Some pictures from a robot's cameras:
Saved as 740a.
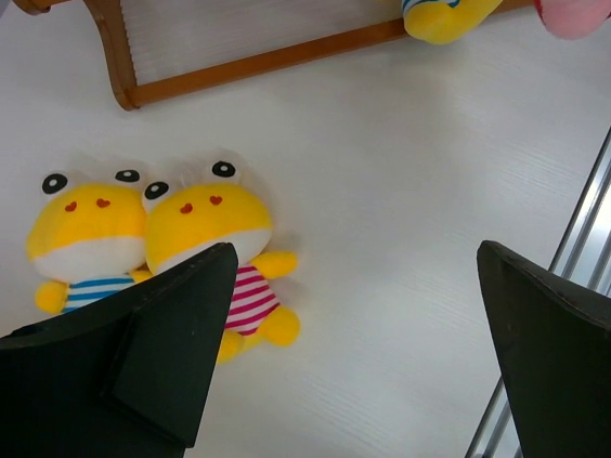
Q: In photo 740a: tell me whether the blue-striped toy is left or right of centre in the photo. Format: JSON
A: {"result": "left"}
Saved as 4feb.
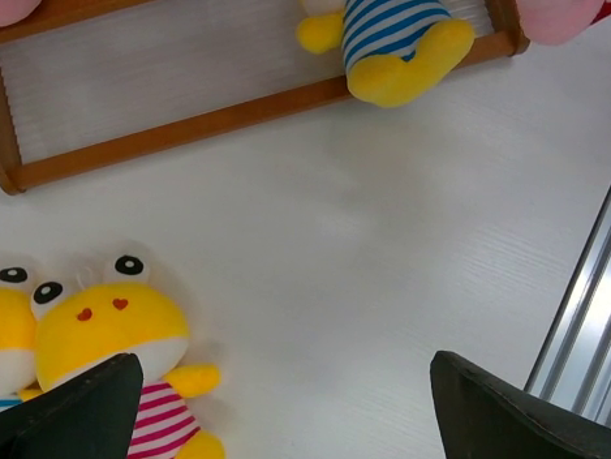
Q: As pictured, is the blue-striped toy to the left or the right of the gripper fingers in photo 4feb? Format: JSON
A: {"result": "right"}
